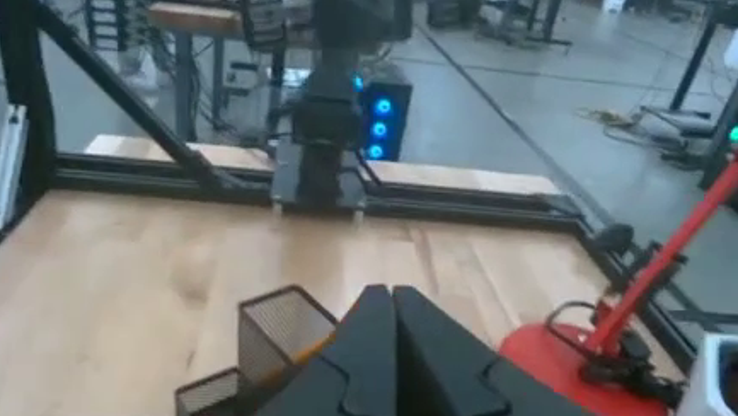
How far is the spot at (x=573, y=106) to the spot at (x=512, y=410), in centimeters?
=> 492.4
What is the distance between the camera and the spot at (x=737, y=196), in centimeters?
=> 319.9
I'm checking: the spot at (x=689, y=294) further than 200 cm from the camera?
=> Yes
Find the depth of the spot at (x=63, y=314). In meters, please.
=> 0.487
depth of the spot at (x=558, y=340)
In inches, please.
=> 21.0
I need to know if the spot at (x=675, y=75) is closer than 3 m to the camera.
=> No
